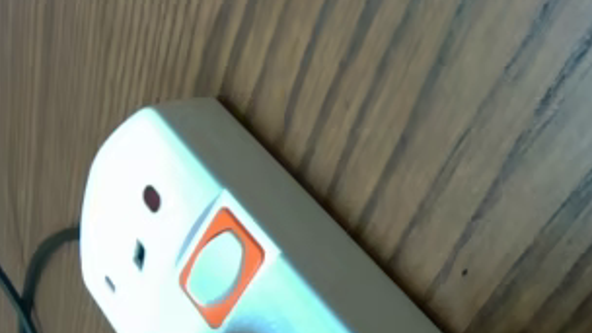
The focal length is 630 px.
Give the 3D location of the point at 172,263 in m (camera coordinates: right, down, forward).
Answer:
(-0.026, 0.021, 0.137)

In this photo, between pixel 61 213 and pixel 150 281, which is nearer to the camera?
pixel 150 281

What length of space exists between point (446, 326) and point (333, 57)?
56mm

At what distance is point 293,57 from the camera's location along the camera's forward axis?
5.25 inches

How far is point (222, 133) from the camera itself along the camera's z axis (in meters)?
0.144

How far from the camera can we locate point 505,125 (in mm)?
99

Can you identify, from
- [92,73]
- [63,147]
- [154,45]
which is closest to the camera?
[154,45]

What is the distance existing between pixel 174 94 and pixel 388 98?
0.074 m

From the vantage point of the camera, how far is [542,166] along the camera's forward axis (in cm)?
9.5

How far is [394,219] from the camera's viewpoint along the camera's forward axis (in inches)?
4.73

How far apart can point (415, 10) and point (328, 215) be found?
0.047 m

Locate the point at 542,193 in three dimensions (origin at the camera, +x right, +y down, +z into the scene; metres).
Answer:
(0.038, 0.004, 0.096)

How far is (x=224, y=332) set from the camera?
126 mm

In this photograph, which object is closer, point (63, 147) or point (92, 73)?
point (92, 73)

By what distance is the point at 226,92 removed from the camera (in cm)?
15.3

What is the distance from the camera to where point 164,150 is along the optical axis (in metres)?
0.140

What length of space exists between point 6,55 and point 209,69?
13.8 cm

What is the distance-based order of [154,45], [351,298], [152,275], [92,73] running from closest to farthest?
[351,298] < [152,275] < [154,45] < [92,73]

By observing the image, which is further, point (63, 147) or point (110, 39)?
point (63, 147)

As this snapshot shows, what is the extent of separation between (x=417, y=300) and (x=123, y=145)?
0.075 metres

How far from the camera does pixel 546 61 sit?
9.2 cm

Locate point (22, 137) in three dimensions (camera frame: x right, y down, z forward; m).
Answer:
(-0.111, -0.011, 0.267)

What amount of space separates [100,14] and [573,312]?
15.5 cm
